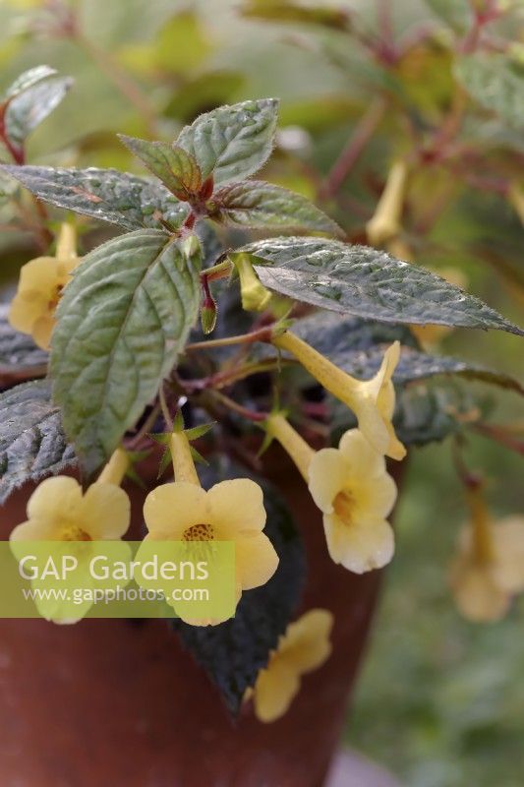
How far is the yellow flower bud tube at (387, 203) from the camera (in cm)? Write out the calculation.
Edges: (407, 163), (372, 245)
Physical size ≈ 2.8 cm
Size in the image = √((407 − 372)² + (245 − 163)²) = 89 px
Focal length ≈ 2170 px
Distance = focal length × physical size / size in the image = 2170 × 2.8 / 89 = 68.3 cm
